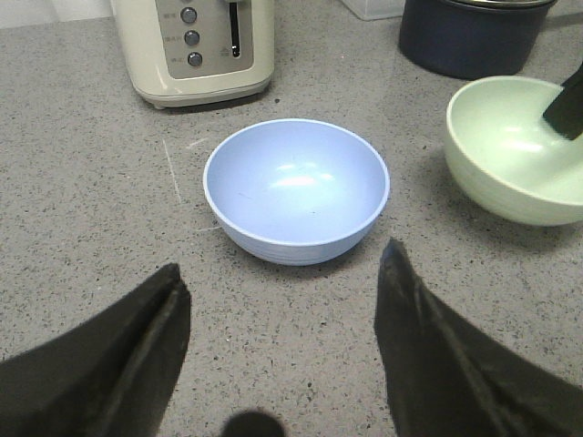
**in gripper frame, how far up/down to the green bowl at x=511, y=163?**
3.1 cm down

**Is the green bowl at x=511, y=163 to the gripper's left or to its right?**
right

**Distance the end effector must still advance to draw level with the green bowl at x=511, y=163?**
26.3 cm

